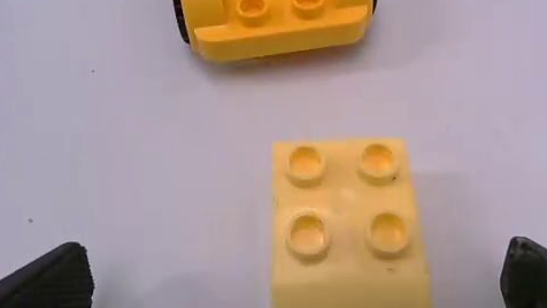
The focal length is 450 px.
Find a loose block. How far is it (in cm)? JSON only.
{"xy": [349, 282], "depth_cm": 8.6}
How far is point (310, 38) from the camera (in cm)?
13.5
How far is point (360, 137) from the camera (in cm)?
13.3
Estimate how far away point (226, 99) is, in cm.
14.2
